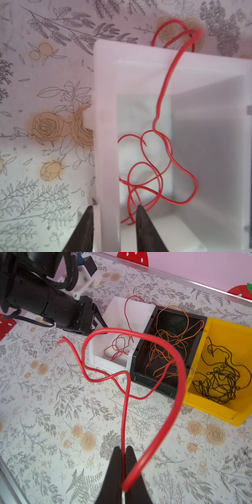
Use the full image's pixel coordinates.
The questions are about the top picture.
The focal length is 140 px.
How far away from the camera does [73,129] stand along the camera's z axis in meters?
0.139

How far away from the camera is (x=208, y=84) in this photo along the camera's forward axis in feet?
0.436

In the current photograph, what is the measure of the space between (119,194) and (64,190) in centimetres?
8.8

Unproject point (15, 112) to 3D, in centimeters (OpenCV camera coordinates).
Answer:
(-9.9, -1.1, 11.9)

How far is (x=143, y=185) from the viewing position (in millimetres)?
169

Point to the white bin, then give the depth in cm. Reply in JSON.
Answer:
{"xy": [212, 122], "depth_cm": 13.5}

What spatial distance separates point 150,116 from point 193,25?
0.127 meters

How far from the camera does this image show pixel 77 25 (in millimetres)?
139

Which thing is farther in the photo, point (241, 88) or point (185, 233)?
point (185, 233)

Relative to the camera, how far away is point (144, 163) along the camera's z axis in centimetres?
17.1

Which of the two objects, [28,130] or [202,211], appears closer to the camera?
[28,130]

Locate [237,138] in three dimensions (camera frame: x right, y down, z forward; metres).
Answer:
(0.089, 0.010, 0.120)

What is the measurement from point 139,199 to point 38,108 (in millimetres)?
145

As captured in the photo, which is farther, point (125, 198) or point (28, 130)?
point (125, 198)

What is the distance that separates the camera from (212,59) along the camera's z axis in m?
0.098

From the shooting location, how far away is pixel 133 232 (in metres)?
0.161

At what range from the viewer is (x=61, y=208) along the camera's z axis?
13.5 centimetres
